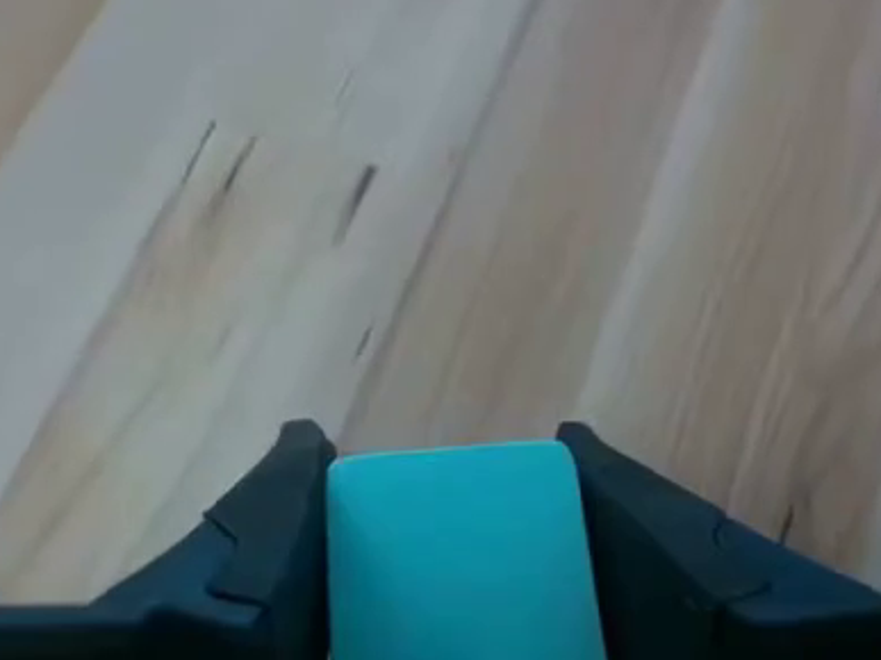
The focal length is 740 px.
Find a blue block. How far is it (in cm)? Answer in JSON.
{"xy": [465, 613], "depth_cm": 8.1}
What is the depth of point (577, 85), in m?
0.141
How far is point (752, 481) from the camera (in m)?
0.110
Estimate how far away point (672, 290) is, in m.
0.123
